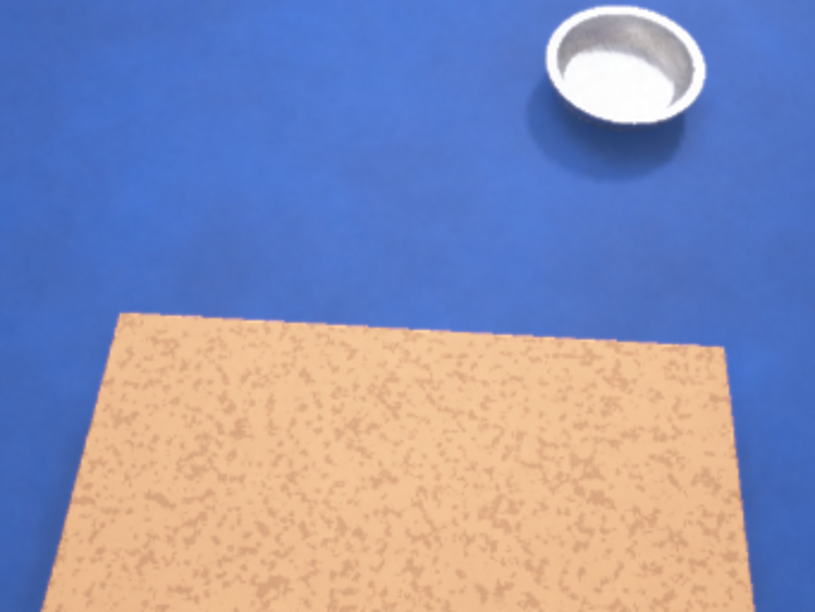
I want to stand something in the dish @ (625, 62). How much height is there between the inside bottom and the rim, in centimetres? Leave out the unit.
1.2
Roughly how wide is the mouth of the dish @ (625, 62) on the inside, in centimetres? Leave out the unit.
6.4
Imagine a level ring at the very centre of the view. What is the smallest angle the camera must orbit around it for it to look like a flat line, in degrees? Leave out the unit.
60
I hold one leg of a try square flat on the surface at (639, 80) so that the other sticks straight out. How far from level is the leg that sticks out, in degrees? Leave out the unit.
90
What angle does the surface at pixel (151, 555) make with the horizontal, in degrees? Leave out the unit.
0
